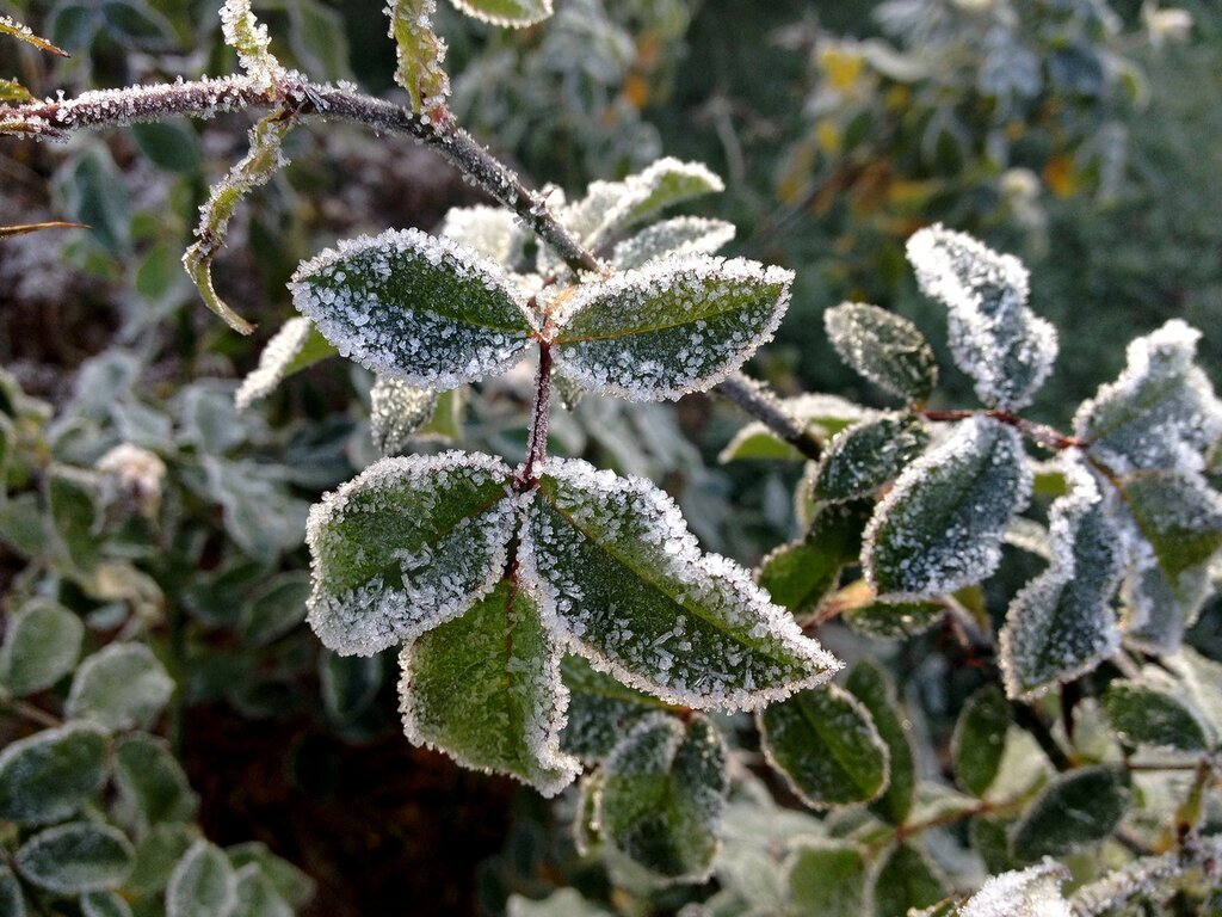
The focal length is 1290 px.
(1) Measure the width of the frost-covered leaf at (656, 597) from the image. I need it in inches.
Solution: 0.7 in
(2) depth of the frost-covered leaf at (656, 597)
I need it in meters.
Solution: 0.153 m
